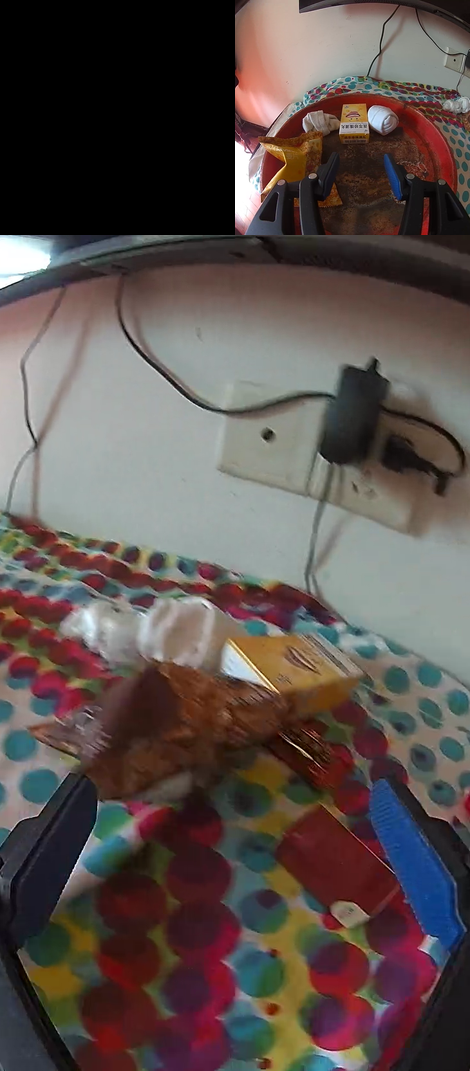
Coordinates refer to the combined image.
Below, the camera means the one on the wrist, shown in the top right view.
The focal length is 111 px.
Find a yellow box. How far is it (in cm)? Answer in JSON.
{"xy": [354, 124], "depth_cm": 19.7}
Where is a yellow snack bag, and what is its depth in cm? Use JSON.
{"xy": [294, 155], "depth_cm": 11.3}
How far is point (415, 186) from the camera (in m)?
0.06
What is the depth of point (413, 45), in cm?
28.1
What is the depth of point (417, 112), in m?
0.21
